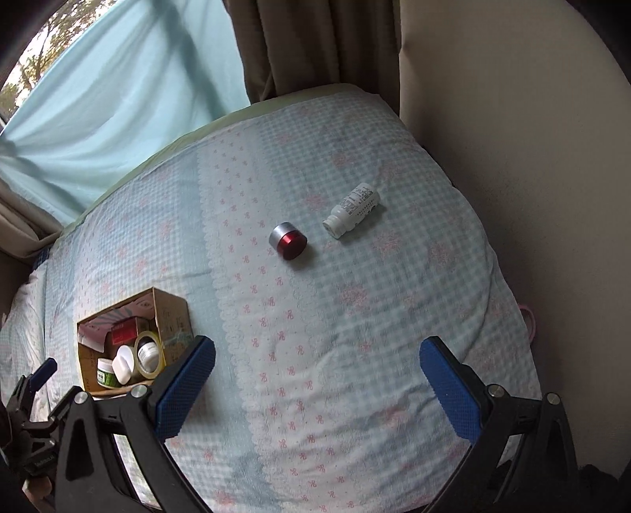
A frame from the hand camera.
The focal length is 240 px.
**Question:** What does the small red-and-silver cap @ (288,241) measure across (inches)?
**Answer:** The small red-and-silver cap @ (288,241) is approximately 2.5 inches in width.

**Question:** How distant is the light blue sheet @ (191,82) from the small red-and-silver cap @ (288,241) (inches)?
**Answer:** The light blue sheet @ (191,82) lies at a distance from the small red-and-silver cap @ (288,241) of about 31.1 inches.

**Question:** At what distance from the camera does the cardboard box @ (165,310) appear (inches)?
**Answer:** The camera is separated from the cardboard box @ (165,310) by 14.0 inches.

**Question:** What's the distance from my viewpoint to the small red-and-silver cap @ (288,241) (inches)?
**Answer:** The distance between the camera and the small red-and-silver cap @ (288,241) comes out to 15.3 inches.

